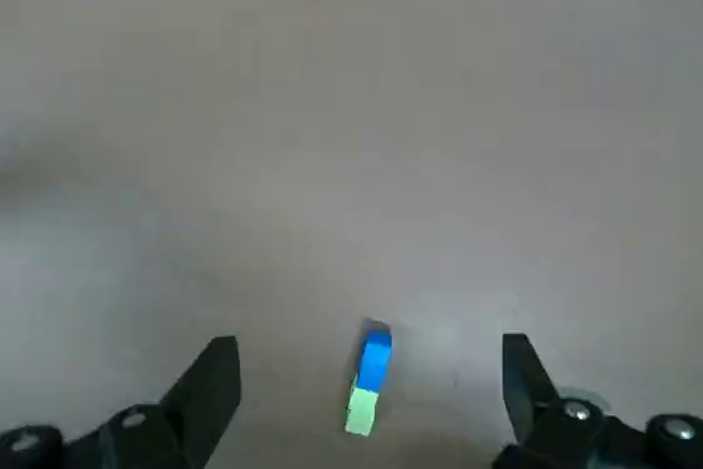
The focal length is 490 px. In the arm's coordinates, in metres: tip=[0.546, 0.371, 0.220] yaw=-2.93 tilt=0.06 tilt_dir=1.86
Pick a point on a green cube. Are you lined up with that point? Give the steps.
Green cube: at (360, 410)
Going straight down, the gripper lands at: (389, 195)
Error right in the image ≈ -0.025 m
Error up in the image ≈ -0.170 m
Image right, in the arm's axes = (cos(yaw), sin(yaw)) = (cos(-2.93), sin(-2.93)) = (-0.978, -0.210)
Image up, in the arm's axes = (-sin(yaw), cos(yaw)) = (0.210, -0.978)
Move = error right × image right + error up × image up = -0.025 × (-0.978, -0.210) + (-0.170) × (0.210, -0.978) = (-0.011, 0.172) m
New position = tip + move = (0.546, 0.371) + (-0.011, 0.172) = (0.535, 0.543) m
Distance to move = √((-0.011)² + 0.172²) = 0.172 m
Lined up (within 0.02 m)? 0.172 ≥ 0.02, so no
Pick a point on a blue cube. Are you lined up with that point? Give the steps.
Blue cube: at (372, 354)
Going straight down, the gripper lands at: (389, 195)
Error right in the image ≈ -0.014 m
Error up in the image ≈ -0.119 m
Image right, in the arm's axes = (cos(yaw), sin(yaw)) = (cos(-2.93), sin(-2.93)) = (-0.978, -0.210)
Image up, in the arm's axes = (-sin(yaw), cos(yaw)) = (0.210, -0.978)
Move = error right × image right + error up × image up = -0.014 × (-0.978, -0.210) + (-0.119) × (0.210, -0.978) = (-0.011, 0.119) m
New position = tip + move = (0.546, 0.371) + (-0.011, 0.119) = (0.535, 0.490) m
Distance to move = √((-0.011)² + 0.119²) = 0.120 m
Lined up (within 0.02 m)? 0.120 ≥ 0.02, so no
